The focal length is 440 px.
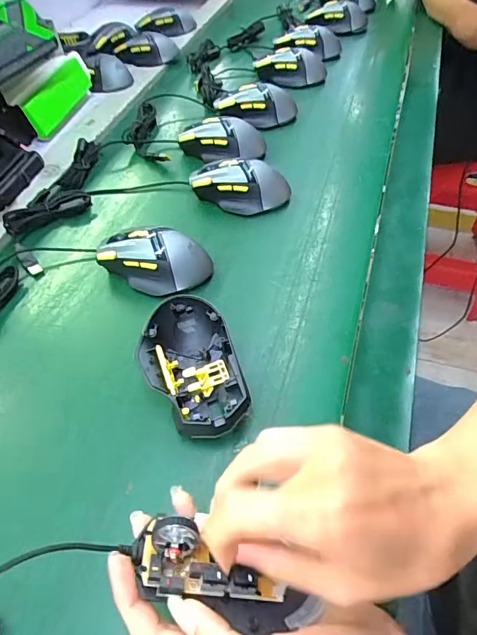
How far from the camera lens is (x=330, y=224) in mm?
498

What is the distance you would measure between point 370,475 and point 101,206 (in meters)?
0.449

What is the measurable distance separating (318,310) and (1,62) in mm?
484

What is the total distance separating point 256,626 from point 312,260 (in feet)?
1.084

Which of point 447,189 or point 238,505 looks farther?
point 447,189

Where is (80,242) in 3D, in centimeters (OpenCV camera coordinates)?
(-17.5, -8.3, 48.6)

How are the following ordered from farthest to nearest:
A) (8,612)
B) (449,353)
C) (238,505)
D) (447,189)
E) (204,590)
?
(449,353)
(447,189)
(8,612)
(204,590)
(238,505)

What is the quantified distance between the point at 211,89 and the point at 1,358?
19.45 inches

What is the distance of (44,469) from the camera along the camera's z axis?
339 millimetres

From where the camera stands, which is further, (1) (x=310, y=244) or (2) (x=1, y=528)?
(1) (x=310, y=244)

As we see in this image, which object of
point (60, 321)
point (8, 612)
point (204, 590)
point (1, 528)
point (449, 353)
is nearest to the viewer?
point (204, 590)

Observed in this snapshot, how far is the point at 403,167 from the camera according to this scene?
0.560m

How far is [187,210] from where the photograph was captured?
0.519 metres

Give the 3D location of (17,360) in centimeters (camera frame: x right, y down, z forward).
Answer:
(-19.9, 3.9, 39.5)

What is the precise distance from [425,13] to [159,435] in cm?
99.1

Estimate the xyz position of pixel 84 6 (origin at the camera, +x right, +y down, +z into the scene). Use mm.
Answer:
(-365, -737, 1038)

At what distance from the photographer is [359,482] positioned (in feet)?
0.669

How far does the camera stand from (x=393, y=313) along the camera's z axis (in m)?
0.409

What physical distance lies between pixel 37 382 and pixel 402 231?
1.294 feet

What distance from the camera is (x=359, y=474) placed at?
20.7 cm

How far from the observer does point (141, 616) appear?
223 mm

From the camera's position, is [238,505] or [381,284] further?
[381,284]

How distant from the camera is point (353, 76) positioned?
0.734 m
